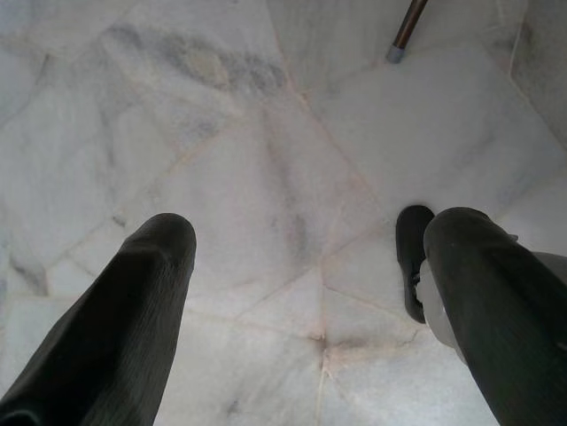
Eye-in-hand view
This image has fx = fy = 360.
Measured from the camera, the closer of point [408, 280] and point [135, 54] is point [408, 280].
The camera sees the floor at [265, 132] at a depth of 25 in.
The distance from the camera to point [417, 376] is 23 in.
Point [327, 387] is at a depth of 24 in.
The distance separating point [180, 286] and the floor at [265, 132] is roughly 23 in.
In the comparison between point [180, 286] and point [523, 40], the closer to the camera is point [180, 286].
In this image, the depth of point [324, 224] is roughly 25 in.
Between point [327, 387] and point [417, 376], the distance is 6 in.
